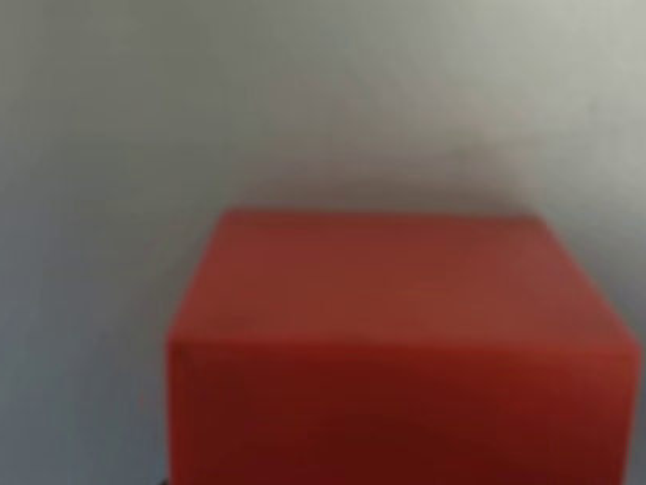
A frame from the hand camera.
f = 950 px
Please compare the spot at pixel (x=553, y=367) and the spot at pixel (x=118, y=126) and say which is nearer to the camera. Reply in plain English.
The spot at pixel (x=553, y=367), I think.
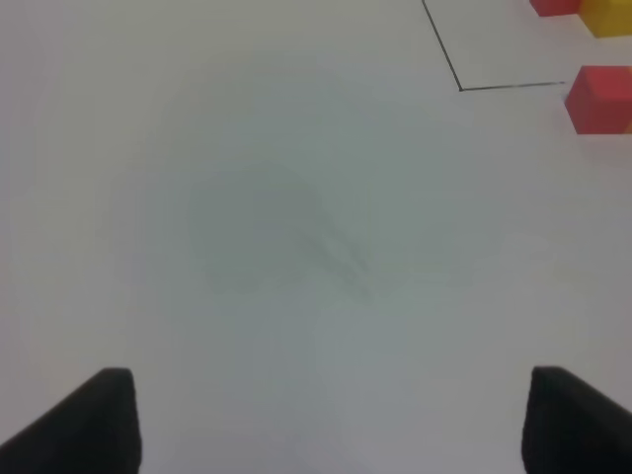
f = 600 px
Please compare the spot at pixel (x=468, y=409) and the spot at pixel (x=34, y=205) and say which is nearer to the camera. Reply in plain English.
The spot at pixel (x=468, y=409), I think.
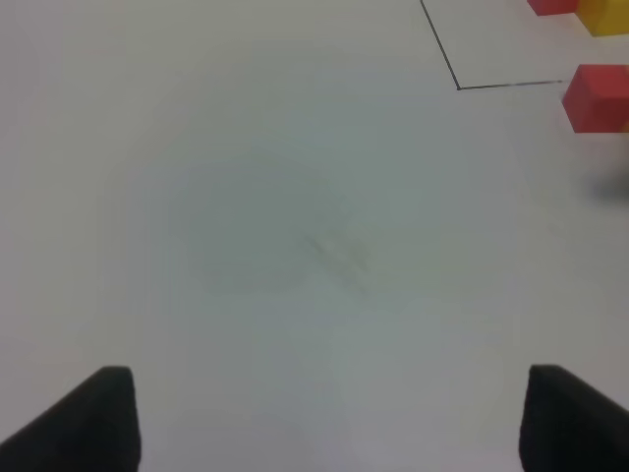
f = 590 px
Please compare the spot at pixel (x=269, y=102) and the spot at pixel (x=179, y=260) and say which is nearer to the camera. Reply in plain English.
The spot at pixel (x=179, y=260), I think.
